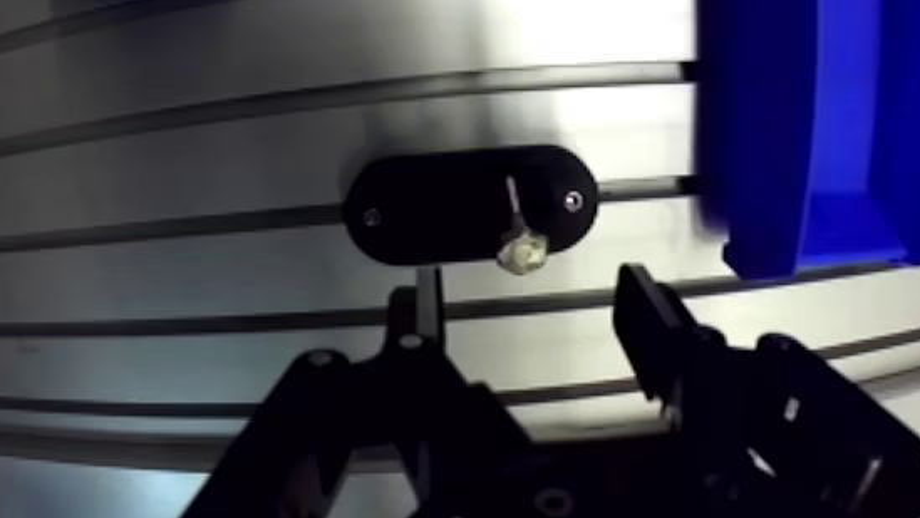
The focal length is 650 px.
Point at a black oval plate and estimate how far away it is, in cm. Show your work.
Location: (433, 210)
Edges: (342, 215), (598, 195)
Apparent size = √((598 - 342)² + (215 - 195)²) = 257 px
True size ≈ 10.4 cm
Distance from the camera = focal length × true size / apparent size = 650 × 10.4 / 257 = 26.3 cm
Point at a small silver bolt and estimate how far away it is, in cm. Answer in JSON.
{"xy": [516, 232], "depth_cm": 22.0}
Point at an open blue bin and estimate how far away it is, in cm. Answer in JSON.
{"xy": [835, 88], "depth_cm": 24.1}
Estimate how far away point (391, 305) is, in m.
0.16
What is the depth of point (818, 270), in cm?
27.7
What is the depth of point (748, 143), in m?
0.23
